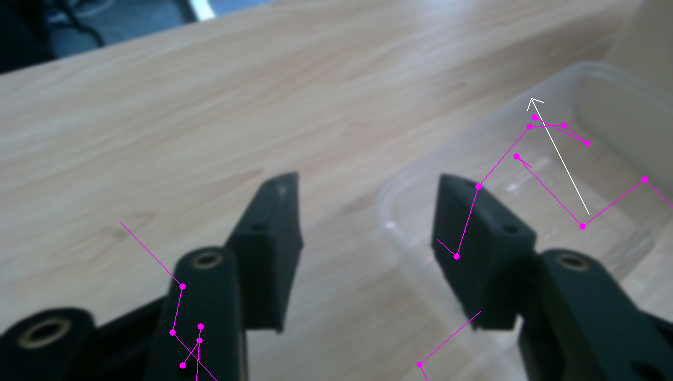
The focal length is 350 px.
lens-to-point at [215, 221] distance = 21.2 cm
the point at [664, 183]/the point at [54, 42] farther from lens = the point at [54, 42]
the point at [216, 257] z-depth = 7.0 cm
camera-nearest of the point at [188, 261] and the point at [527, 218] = the point at [188, 261]
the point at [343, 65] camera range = 29.0 cm
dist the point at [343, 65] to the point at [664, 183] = 23.9 cm
